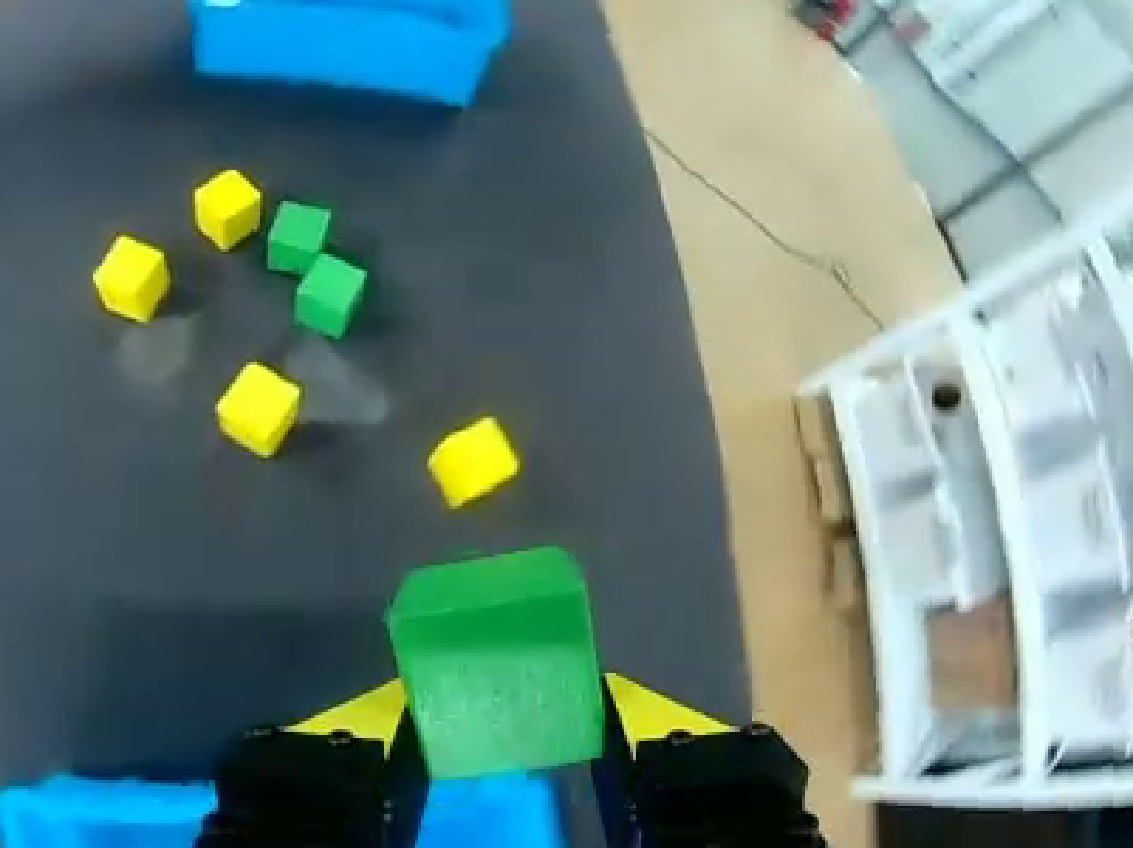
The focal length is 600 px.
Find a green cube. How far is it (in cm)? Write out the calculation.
Pixel: (493, 634)
Edge pixels: (405, 681), (595, 649)
Apparent span = √((595 - 405)² + (681 - 649)²) = 193 px
Actual span ≈ 3.8 cm
Depth = focal length · actual span / apparent span = 600 · 3.8 / 193 = 11.8 cm
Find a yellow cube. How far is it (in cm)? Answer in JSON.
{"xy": [261, 408], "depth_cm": 26.0}
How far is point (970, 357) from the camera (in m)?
1.037
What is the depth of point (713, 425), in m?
0.395
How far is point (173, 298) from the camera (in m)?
0.284
